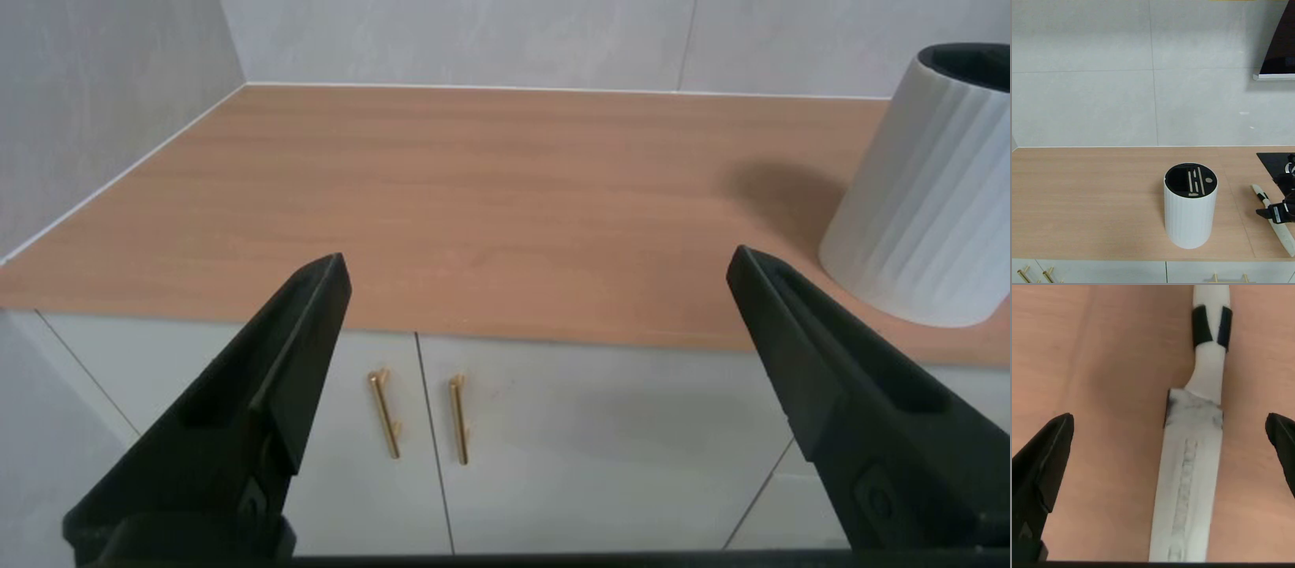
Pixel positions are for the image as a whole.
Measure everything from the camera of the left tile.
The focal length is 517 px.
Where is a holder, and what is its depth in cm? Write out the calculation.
Position in the image: (929, 182)
Opposite edges: (915, 57), (915, 323)
Span in the image = 323 - 57 = 266 px
Actual span ≈ 22.1 cm
Distance from the camera = focal length · actual span / span in the image = 517 · 22.1 / 266 = 43.0 cm
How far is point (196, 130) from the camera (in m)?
0.774
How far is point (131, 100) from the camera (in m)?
0.679
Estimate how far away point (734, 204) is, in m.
0.602
